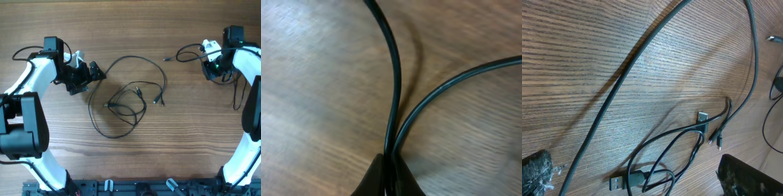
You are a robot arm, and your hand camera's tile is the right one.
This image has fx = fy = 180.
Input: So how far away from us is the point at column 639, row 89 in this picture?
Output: 0.147 m
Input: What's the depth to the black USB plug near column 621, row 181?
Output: 0.181 m
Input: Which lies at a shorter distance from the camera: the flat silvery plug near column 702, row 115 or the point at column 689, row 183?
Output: the flat silvery plug near column 702, row 115
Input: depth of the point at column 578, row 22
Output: 0.095 m
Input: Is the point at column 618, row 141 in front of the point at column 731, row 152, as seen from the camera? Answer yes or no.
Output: yes
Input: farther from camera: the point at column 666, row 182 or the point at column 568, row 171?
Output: the point at column 666, row 182
